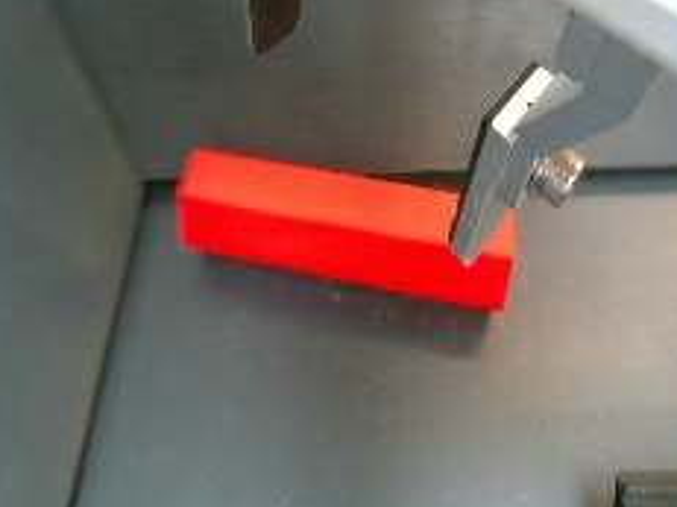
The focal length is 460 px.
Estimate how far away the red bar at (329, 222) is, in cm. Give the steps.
Real span ≈ 14.6 cm
Edge pixels: (181, 193), (514, 260)
Apparent span = √((514 − 181)² + (260 − 193)²) = 340 px
Distance = focal length × real span / apparent span = 460 × 14.6 / 340 = 19.8 cm
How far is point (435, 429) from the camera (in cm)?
19.4
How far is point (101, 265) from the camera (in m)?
0.218
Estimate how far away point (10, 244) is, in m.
0.190
